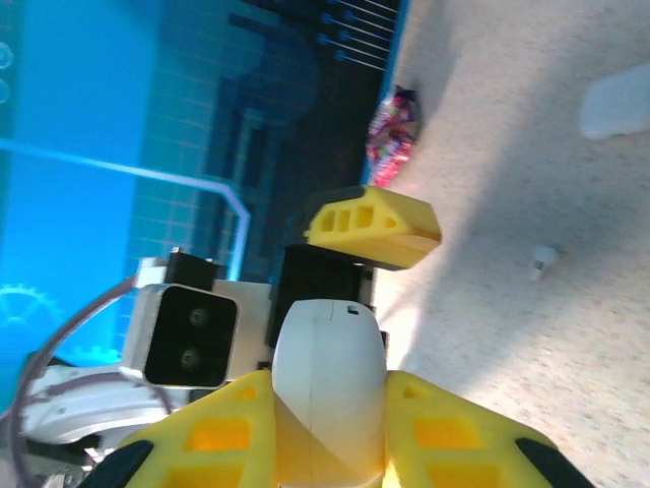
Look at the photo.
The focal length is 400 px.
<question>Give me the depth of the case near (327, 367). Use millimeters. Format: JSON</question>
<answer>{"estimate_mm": 83}</answer>
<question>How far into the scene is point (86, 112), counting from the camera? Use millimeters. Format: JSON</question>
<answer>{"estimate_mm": 659}</answer>
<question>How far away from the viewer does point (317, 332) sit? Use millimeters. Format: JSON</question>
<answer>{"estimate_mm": 90}</answer>
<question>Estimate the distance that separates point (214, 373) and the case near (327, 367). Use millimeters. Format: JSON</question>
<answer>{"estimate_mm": 109}</answer>
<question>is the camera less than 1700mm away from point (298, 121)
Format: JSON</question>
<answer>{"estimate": true}</answer>
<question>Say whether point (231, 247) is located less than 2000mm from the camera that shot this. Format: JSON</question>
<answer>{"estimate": true}</answer>
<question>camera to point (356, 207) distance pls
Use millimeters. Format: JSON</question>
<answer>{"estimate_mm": 172}</answer>
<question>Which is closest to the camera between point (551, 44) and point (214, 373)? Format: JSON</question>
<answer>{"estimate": "point (214, 373)"}</answer>
